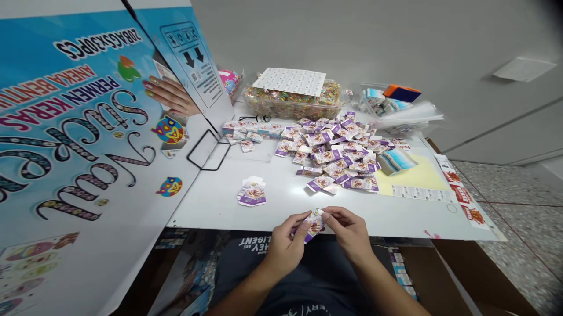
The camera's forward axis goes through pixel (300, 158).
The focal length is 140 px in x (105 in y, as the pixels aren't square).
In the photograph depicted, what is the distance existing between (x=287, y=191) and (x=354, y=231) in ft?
0.704

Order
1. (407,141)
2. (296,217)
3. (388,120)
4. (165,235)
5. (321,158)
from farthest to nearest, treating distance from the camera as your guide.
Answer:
(165,235) > (407,141) > (388,120) > (321,158) > (296,217)

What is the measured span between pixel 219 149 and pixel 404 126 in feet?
2.431

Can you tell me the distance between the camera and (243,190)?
0.393 m

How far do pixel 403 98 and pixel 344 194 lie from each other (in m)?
0.686

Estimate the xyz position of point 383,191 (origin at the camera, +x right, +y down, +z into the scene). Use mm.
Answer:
(268, 142, 446)

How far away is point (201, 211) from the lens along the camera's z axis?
351 mm

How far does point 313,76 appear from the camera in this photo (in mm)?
597

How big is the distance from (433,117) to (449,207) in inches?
16.19

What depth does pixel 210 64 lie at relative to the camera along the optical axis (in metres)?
0.406

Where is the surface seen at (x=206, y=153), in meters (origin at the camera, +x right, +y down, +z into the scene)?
(-0.299, -0.019, 0.442)

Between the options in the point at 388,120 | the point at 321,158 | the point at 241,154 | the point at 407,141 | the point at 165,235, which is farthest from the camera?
the point at 165,235

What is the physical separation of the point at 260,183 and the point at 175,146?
238 mm

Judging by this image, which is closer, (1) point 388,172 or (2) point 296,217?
(2) point 296,217

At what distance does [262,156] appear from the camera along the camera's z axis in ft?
1.574

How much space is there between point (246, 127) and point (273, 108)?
18.9cm

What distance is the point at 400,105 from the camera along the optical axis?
2.127 ft

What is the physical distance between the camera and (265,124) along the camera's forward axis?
535mm

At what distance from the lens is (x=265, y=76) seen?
1.907ft

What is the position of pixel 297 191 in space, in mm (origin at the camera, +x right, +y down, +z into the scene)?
(-7, 136, 419)

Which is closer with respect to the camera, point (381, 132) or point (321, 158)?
point (321, 158)

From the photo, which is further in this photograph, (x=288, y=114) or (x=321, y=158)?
(x=288, y=114)

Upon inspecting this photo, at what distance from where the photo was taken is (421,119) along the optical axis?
0.517m
